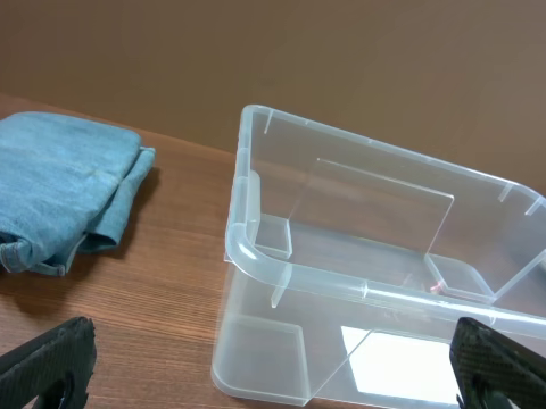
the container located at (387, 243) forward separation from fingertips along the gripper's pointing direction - 14.0 inches.
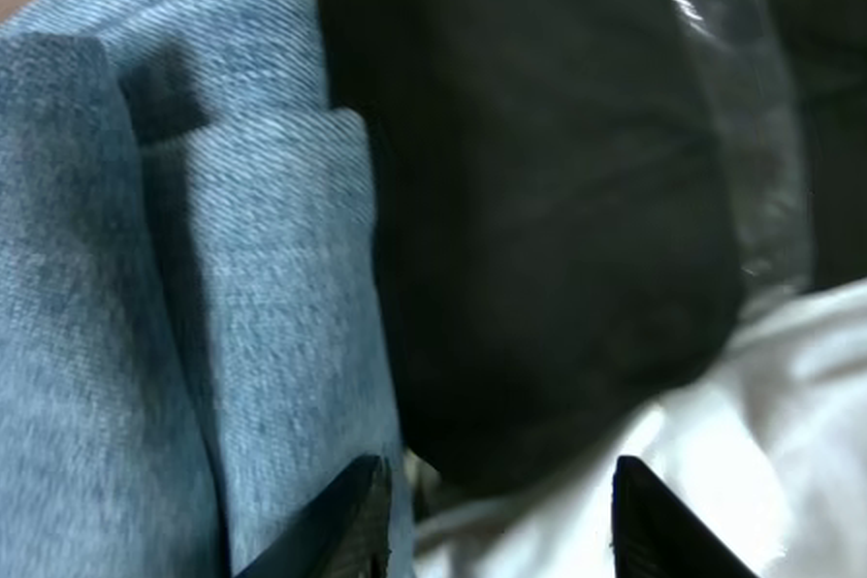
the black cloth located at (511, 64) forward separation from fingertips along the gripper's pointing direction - 5.2 inches.
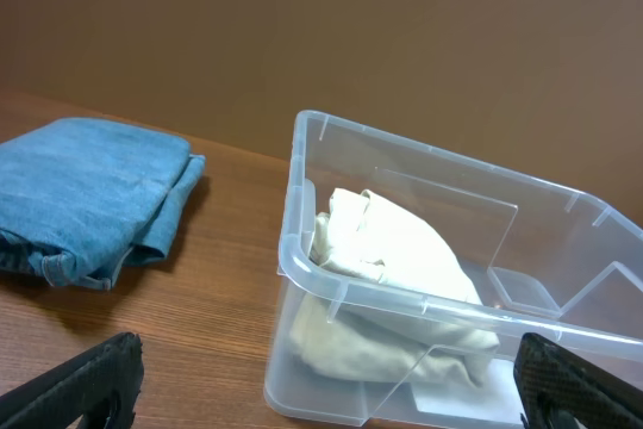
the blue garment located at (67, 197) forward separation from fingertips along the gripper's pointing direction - 8.3 inches.
